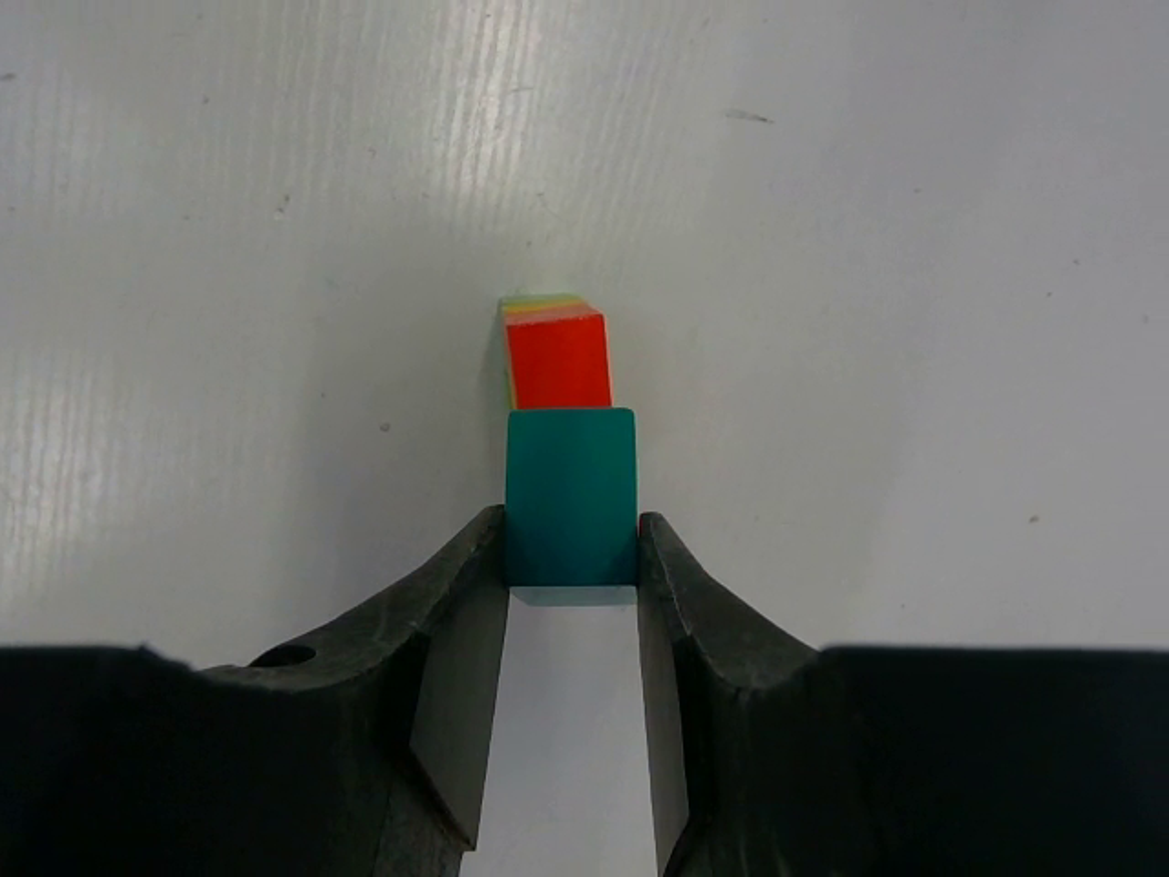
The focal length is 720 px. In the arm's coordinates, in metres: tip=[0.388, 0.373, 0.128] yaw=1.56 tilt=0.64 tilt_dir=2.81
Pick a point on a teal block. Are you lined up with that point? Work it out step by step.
Teal block: at (570, 503)
Spot straight below the gripper: (572, 525)
Offset right in the picture ≈ -0.001 m
Offset up in the picture ≈ 0.007 m
Picture right, in the arm's axes = (cos(yaw), sin(yaw)) = (cos(1.56), sin(1.56)) = (0.011, 1.000)
Picture up, in the arm's axes = (-sin(yaw), cos(yaw)) = (-1.000, 0.011)
Move = offset right × picture right + offset up × picture up = -0.001 × (0.011, 1.000) + 0.007 × (-1.000, 0.011) = (-0.007, -0.001) m
Goal = tip + move = (0.388, 0.373) + (-0.007, -0.001) = (0.381, 0.372) m
Distance to move = √((-0.007)² + (-0.001)²) = 0.007 m
Lined up (within 0.02 m)? 0.007 < 0.02, so yes
